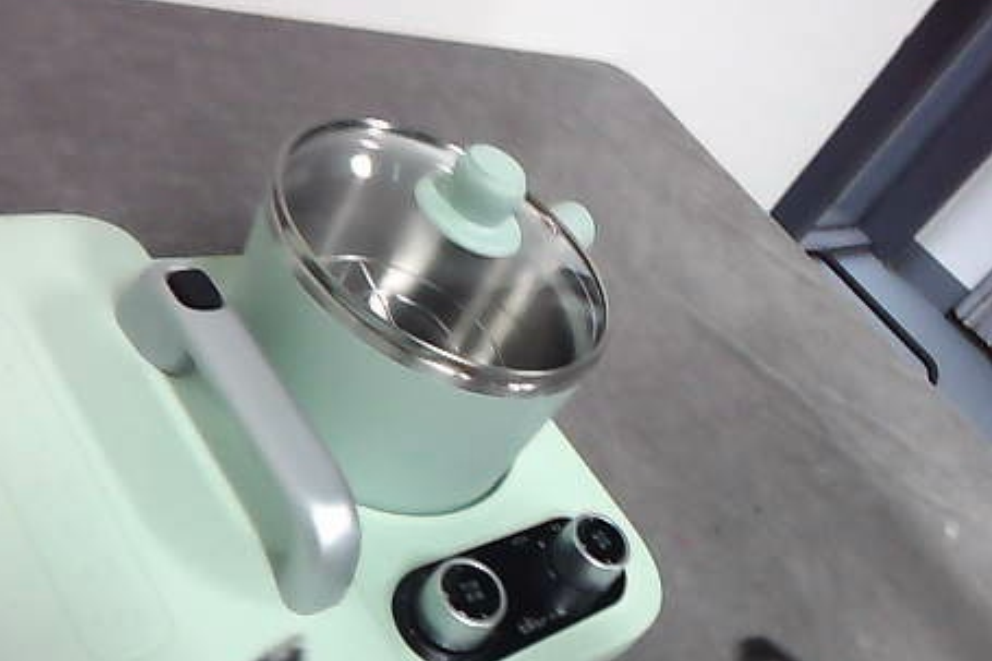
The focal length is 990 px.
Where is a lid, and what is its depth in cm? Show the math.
Pixel: (415, 236)
Opposite edges: (275, 185), (605, 317)
Apparent span = sqrt((605 - 275)^2 + (317 - 185)^2) = 355 px
Actual span: about 15.5 cm
Distance from the camera = focal length * actual span / apparent span = 990 * 15.5 / 355 = 43.2 cm
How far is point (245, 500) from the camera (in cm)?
35.3
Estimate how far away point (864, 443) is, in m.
0.807
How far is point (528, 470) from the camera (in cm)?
50.0
